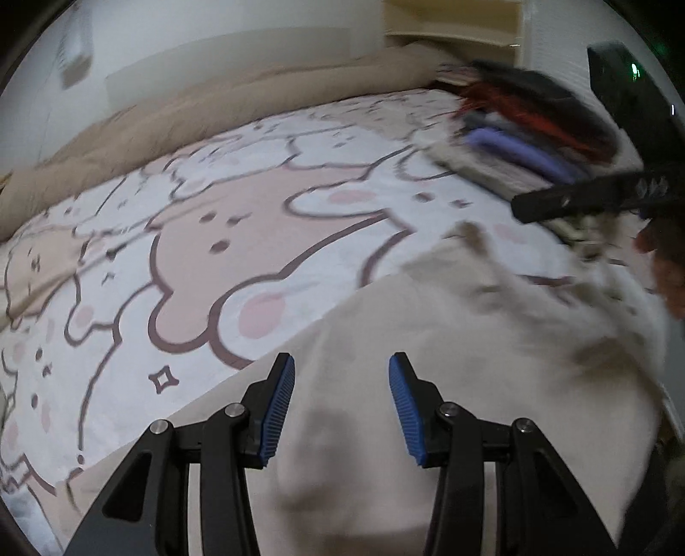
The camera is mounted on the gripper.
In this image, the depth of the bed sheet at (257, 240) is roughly 287 millimetres.
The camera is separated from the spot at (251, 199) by 351 millimetres.
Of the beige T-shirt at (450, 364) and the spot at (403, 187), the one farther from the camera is the spot at (403, 187).
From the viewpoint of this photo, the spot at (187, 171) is 471 millimetres away.
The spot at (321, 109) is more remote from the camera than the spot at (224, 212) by 387 millimetres.
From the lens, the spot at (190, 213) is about 345 millimetres away.
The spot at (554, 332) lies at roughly 175 millimetres from the camera.
